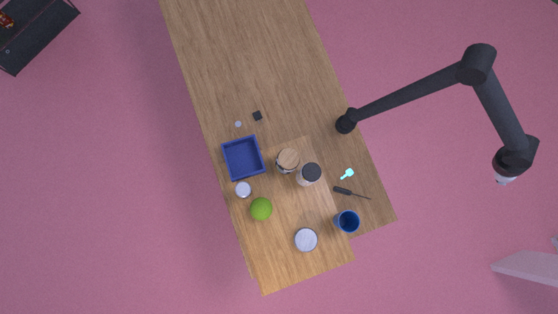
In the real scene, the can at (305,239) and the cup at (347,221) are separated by 0.17 m, point to point.
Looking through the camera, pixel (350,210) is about 0.96 m away.
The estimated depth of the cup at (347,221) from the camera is 1.05 m.
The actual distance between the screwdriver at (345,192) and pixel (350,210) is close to 0.12 m.
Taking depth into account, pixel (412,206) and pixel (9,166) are 2.32 m apart.
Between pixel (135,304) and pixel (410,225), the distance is 1.59 m.
